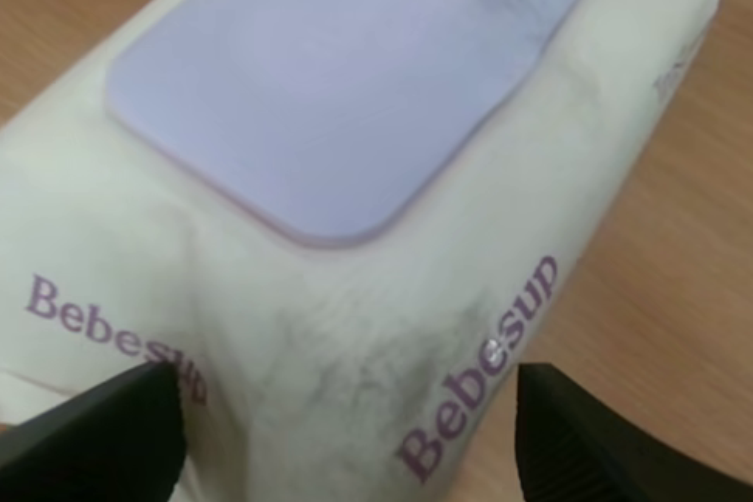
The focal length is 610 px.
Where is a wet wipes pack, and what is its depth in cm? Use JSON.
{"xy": [321, 186], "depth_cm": 10.7}
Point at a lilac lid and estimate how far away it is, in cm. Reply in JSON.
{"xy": [318, 81], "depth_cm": 12.1}
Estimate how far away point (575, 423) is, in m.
0.085
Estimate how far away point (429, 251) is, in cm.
10.8
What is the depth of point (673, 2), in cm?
15.4
